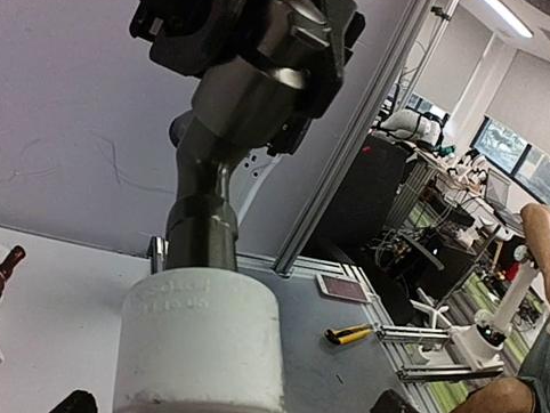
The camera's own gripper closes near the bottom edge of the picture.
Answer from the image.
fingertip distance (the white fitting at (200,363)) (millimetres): 39
